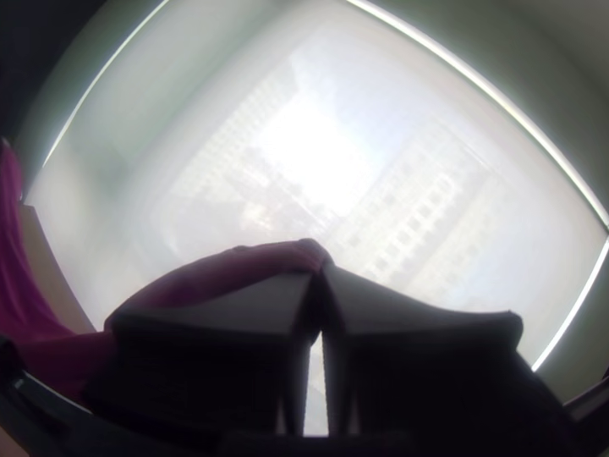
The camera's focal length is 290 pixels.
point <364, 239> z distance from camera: 70 centimeters
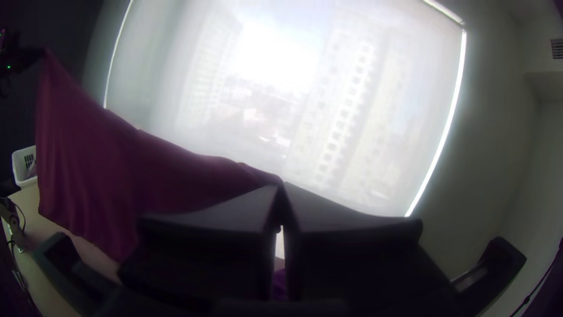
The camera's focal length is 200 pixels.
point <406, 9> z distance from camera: 62 centimeters
